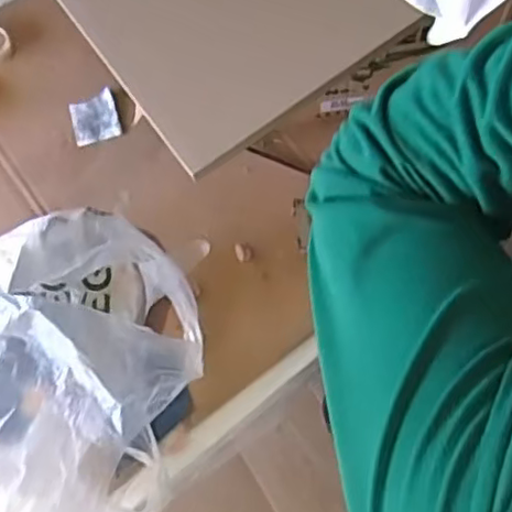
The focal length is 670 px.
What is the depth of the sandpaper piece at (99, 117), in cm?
85.7
